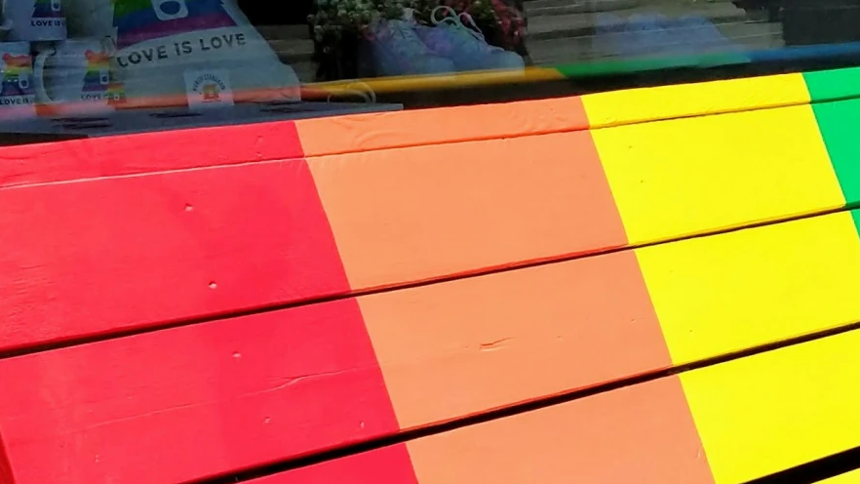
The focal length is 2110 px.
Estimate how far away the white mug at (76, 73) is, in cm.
363.9
